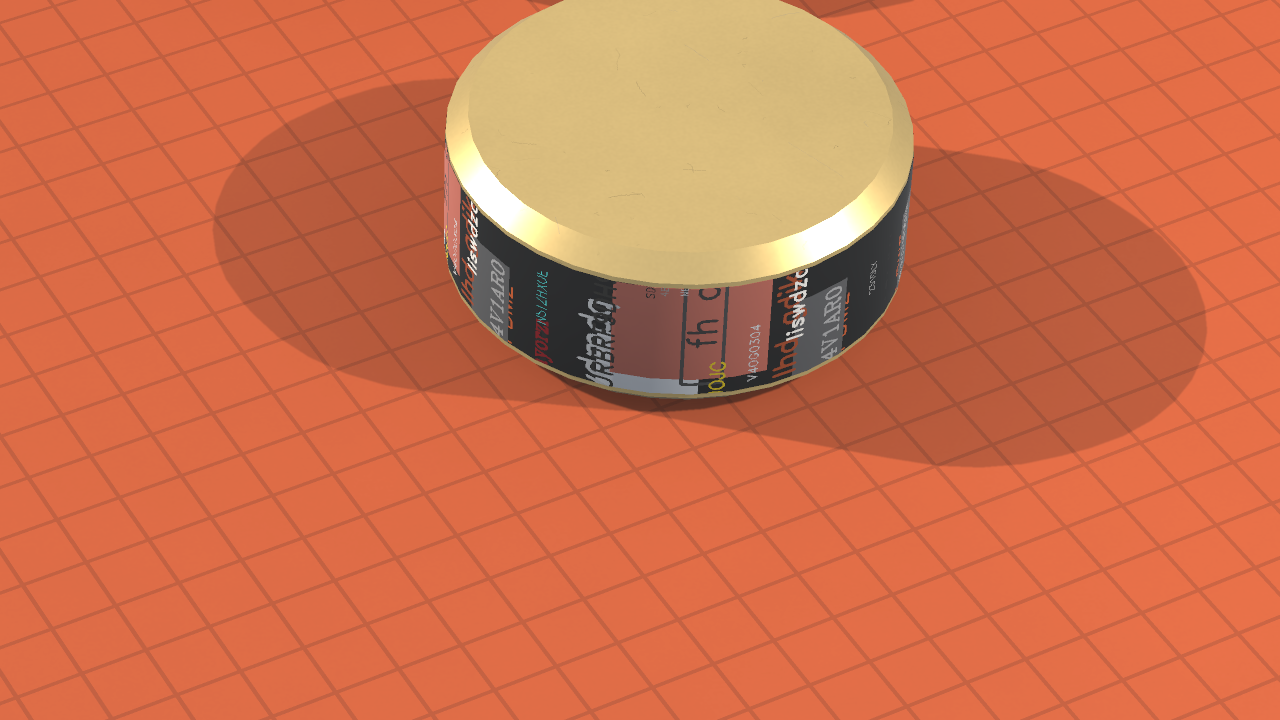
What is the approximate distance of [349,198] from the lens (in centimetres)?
92.9

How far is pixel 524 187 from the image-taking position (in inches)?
34.60

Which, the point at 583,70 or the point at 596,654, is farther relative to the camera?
the point at 583,70

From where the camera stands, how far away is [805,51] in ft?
2.99

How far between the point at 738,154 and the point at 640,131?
0.061ft

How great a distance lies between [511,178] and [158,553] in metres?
0.09

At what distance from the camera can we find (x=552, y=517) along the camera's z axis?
0.87 m

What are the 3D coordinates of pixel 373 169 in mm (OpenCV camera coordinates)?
(-50, -36, 935)

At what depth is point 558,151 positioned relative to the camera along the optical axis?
88.7 centimetres

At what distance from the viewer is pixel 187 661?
0.84 m

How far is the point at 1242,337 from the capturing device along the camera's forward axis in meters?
0.91

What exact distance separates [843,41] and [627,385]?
80 mm

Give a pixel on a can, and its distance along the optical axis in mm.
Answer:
(677, 193), 879 mm

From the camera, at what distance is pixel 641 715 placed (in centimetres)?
83.3

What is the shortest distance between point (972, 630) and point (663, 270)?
8.3 centimetres

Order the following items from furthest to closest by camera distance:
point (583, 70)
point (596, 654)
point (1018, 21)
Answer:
1. point (1018, 21)
2. point (583, 70)
3. point (596, 654)

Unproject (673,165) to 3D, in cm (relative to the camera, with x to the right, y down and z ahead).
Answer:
(0.6, -3.5, 88.5)

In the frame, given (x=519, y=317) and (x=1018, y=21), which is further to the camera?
(x=1018, y=21)
